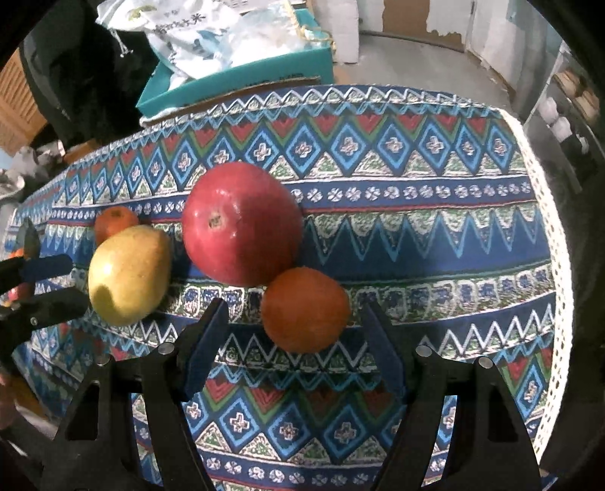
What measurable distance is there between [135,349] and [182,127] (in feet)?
0.68

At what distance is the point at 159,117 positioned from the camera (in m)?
0.33

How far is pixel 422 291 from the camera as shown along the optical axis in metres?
0.13

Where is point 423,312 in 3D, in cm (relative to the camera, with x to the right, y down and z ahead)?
(8.3, 4.3, 12.7)

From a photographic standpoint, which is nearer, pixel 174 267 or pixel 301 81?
pixel 174 267

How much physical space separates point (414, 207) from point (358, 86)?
12.4 cm

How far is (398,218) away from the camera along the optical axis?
5.92 inches

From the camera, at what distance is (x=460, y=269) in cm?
12.8

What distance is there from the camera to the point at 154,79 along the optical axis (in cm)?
32.7

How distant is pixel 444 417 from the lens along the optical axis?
9.6 cm

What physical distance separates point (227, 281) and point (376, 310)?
0.263 ft

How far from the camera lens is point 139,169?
200mm

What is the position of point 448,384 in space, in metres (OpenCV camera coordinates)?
(0.056, 0.050, 0.058)

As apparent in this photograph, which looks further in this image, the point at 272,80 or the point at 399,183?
the point at 272,80

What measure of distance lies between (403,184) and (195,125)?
7.42 inches

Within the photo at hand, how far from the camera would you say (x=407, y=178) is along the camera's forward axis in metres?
0.16
